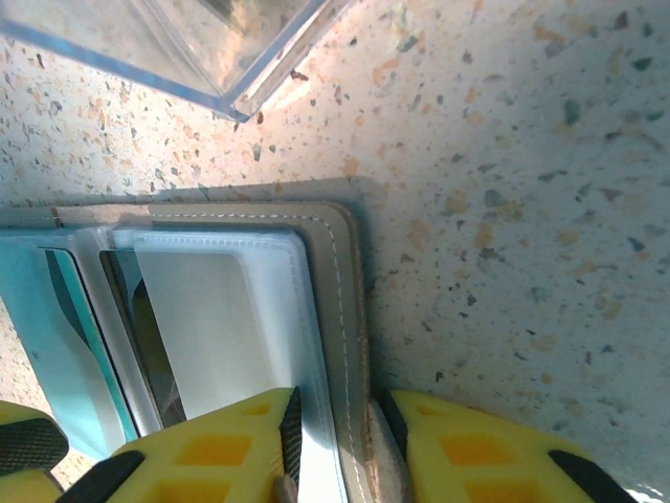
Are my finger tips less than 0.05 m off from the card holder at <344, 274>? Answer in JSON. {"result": true}
